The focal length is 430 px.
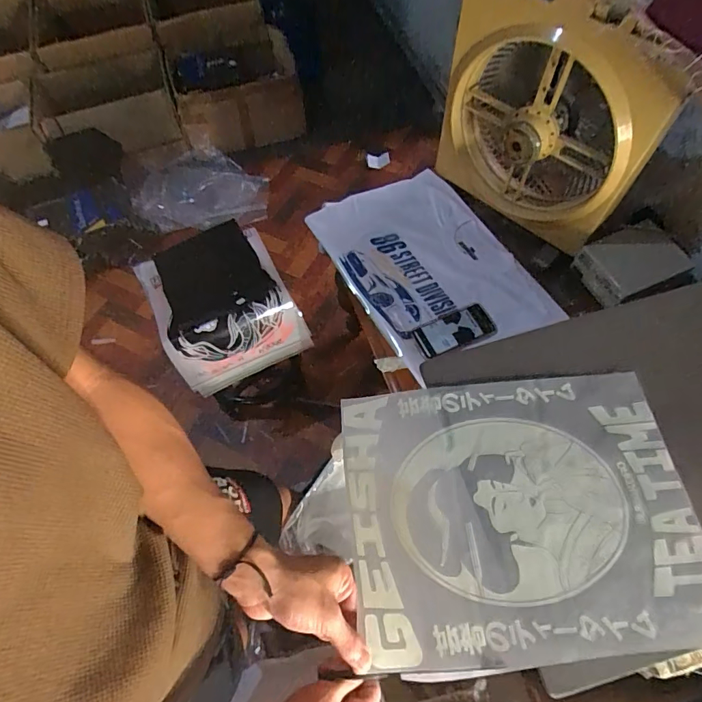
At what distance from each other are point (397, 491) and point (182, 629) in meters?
0.26

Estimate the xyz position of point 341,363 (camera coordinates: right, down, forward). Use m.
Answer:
(-0.036, 0.045, 1.556)

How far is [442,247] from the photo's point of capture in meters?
1.01

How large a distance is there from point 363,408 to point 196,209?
1758mm

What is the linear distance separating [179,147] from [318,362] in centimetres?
134.1

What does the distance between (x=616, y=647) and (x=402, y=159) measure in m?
1.92

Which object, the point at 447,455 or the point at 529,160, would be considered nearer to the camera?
the point at 447,455

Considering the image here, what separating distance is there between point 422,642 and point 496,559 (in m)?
0.12

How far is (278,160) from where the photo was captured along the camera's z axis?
7.017 ft

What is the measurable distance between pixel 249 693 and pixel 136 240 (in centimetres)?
163.7

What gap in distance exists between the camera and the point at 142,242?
1821mm

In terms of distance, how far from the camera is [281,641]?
1154 mm

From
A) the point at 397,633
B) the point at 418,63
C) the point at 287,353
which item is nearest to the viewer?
the point at 397,633

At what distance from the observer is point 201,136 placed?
1998mm

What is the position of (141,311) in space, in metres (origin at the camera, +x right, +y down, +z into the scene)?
(-0.851, -0.160, 1.761)

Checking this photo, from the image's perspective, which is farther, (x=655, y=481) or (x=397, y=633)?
(x=655, y=481)

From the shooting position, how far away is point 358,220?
41.75 inches

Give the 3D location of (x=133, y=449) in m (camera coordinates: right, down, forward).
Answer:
(-0.189, 0.086, 0.377)

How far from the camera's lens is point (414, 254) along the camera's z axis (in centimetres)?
102.1

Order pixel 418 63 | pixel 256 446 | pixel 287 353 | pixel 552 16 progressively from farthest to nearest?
pixel 418 63, pixel 256 446, pixel 287 353, pixel 552 16

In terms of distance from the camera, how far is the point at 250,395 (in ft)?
4.62

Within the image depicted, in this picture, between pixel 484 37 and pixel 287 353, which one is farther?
pixel 287 353

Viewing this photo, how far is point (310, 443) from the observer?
1.48 m
